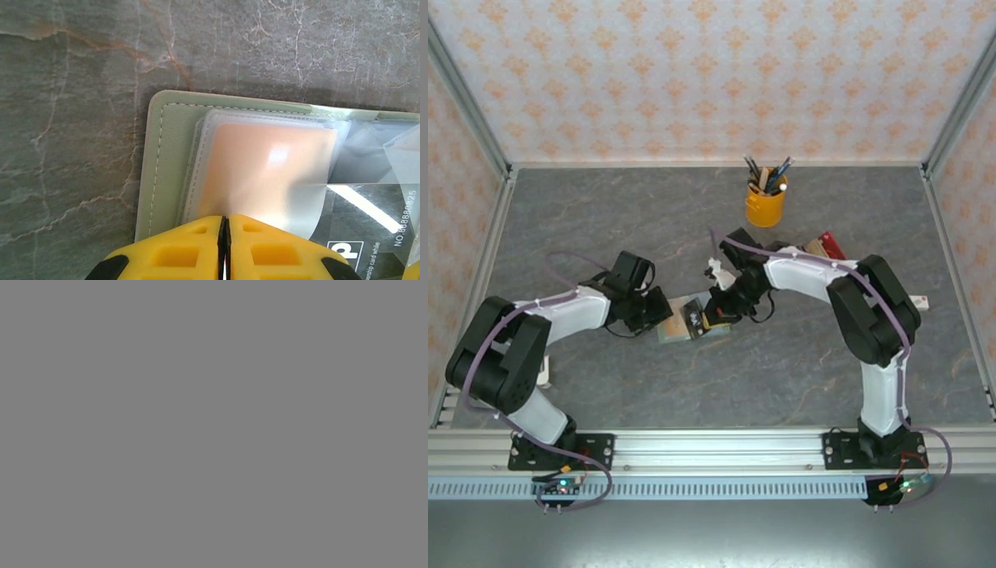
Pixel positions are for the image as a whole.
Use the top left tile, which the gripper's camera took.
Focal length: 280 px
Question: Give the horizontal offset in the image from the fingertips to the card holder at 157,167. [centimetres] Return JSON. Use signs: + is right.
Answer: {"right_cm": -2.0}

